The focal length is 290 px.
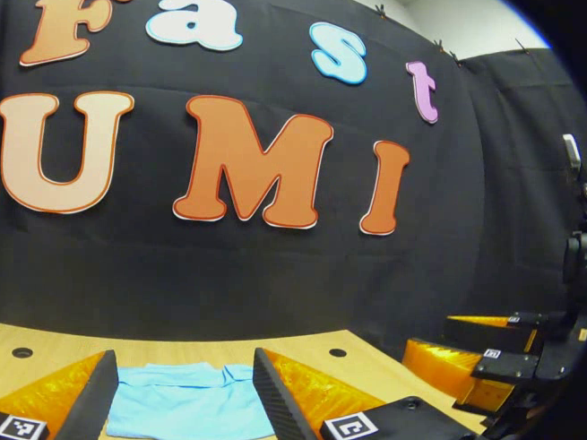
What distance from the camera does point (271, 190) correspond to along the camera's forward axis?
2.169 feet

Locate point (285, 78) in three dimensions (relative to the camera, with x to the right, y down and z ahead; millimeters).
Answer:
(12, -394, 642)

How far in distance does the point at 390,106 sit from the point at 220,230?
26.54 inches

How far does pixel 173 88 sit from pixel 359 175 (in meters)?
0.527

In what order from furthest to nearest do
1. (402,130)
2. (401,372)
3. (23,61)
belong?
(402,130)
(401,372)
(23,61)

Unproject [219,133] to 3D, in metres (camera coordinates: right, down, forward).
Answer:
(-0.149, -0.216, 0.583)

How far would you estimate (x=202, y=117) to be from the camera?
0.562 meters

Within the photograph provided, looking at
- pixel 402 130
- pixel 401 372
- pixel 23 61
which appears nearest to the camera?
pixel 23 61

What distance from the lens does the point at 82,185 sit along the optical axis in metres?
0.467

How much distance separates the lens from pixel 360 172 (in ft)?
2.539

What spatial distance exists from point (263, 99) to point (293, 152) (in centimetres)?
15.7

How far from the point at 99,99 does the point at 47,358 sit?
27.34 inches

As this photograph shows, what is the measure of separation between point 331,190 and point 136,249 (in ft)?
1.652

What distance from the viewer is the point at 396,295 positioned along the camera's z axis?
92.1 cm

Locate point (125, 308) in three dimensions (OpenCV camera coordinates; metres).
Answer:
(-0.393, 0.249, 0.573)

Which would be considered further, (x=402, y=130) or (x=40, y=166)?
(x=402, y=130)

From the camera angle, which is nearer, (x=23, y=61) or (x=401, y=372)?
(x=23, y=61)

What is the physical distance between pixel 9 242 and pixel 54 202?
0.180 m

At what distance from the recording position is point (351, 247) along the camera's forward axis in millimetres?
802

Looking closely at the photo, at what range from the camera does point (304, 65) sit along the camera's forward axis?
26.03 inches

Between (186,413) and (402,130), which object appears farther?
(402,130)

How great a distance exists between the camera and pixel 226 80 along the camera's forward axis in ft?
1.890

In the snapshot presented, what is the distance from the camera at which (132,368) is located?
18.85 inches
